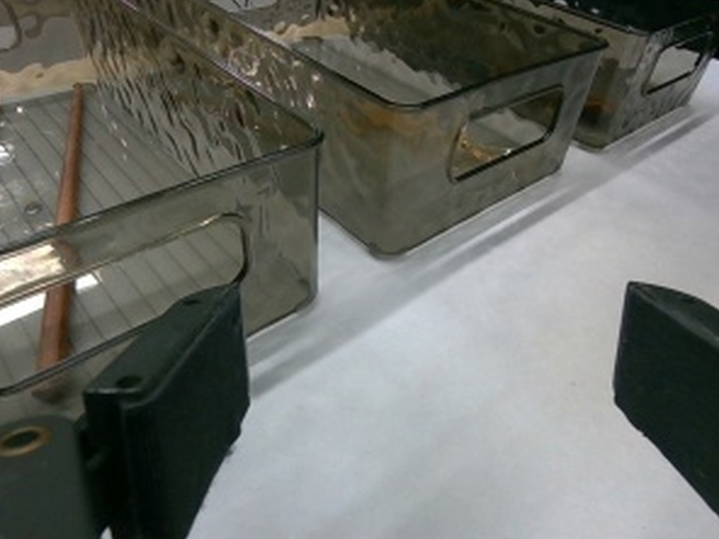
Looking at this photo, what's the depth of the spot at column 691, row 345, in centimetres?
That's 7.6 cm.

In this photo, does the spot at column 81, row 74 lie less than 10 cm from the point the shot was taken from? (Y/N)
N

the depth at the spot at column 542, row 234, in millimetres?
That's 270 mm.

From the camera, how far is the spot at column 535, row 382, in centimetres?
That's 19.9 cm.

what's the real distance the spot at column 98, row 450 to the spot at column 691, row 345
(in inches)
Around 3.3 in.

